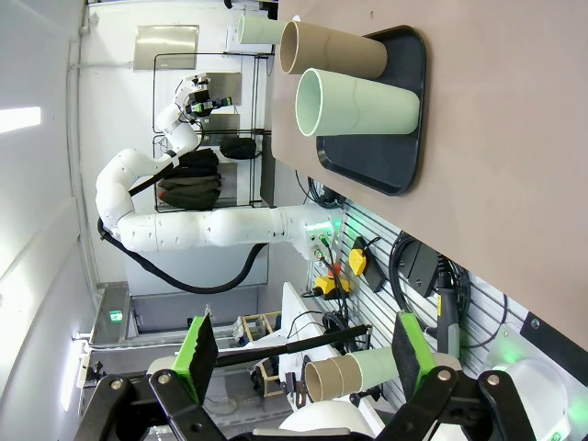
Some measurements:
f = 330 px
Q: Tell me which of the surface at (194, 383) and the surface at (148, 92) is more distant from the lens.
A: the surface at (148, 92)
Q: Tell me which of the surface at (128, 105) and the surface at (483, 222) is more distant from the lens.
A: the surface at (128, 105)
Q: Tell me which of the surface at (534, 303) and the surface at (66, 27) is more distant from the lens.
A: the surface at (66, 27)
